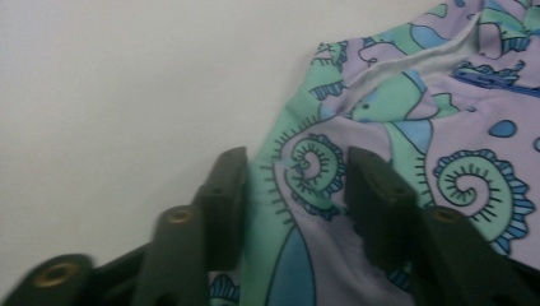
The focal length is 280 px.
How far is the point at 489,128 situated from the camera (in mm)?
103

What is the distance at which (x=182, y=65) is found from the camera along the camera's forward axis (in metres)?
0.137

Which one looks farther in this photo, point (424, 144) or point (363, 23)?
point (363, 23)

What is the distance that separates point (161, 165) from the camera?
4.59 inches

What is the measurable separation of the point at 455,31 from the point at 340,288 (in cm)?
13.2

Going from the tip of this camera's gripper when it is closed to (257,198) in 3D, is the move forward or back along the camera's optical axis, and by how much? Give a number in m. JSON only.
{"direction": "back", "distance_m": 0.021}

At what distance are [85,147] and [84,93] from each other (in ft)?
0.093

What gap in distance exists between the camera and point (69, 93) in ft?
0.422

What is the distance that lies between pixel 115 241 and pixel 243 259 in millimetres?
53

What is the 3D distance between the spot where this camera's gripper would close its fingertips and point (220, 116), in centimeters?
4.2

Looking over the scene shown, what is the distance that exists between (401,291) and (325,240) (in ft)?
0.088

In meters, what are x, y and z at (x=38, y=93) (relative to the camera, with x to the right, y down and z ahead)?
(-0.108, -0.028, 0.128)

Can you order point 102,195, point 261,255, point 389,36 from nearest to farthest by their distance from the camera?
point 261,255 < point 102,195 < point 389,36

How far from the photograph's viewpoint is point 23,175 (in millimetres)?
113

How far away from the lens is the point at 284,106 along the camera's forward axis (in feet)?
0.389

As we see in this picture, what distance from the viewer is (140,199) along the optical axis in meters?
0.111

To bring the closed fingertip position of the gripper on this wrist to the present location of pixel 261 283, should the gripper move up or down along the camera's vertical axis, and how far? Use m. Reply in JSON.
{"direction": "down", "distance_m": 0.031}

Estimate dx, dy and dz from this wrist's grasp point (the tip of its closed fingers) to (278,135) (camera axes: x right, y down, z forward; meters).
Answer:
(-0.007, -0.014, -0.010)

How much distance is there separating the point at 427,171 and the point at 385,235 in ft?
0.122

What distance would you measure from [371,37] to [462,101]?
0.049 meters

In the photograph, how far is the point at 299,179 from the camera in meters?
0.094

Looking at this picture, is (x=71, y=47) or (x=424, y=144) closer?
(x=424, y=144)

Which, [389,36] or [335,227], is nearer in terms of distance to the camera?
[335,227]

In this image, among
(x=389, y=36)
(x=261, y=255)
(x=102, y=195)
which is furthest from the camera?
(x=389, y=36)

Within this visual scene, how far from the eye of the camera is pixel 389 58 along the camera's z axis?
12.5 cm

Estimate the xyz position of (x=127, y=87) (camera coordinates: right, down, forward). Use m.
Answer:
(-0.068, -0.031, 0.131)

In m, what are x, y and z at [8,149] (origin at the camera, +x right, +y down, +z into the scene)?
(-0.112, -0.001, 0.117)
